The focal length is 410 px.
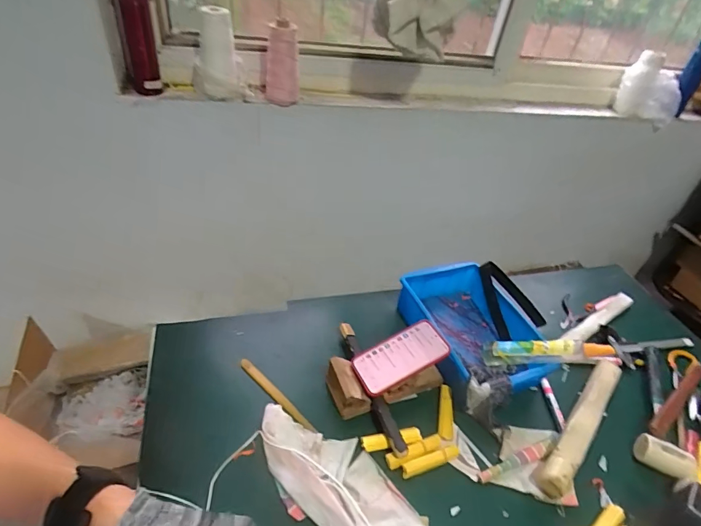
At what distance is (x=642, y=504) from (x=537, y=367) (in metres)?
0.247

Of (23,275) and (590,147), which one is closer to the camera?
(23,275)

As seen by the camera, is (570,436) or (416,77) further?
(416,77)

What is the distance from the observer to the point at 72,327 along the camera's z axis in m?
1.219

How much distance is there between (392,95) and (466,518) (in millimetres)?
985

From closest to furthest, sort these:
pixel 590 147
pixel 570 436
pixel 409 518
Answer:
pixel 409 518 < pixel 570 436 < pixel 590 147

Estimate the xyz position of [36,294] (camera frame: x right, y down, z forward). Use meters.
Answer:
(-0.941, 0.095, 1.223)

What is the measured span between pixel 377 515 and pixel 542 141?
1205 millimetres

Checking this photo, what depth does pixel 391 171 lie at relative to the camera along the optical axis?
1442 millimetres

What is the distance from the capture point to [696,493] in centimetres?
53.1

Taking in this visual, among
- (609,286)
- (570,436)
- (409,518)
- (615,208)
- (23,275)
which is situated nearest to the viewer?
(409,518)

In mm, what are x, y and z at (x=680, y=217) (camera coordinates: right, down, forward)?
(1210, -166, 1496)

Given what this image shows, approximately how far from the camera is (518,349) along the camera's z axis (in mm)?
752

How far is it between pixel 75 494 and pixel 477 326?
2.429 ft

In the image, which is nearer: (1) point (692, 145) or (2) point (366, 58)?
(2) point (366, 58)

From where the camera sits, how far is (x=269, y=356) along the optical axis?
758mm

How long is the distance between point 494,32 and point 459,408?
1084 mm

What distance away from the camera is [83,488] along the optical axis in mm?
305

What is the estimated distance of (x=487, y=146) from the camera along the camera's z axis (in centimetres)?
131.6

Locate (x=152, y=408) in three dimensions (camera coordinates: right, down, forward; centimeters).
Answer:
(-33.5, 24.7, 69.1)

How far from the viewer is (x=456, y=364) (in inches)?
27.86

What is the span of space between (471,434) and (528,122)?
3.173ft

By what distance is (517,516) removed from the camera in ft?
1.982
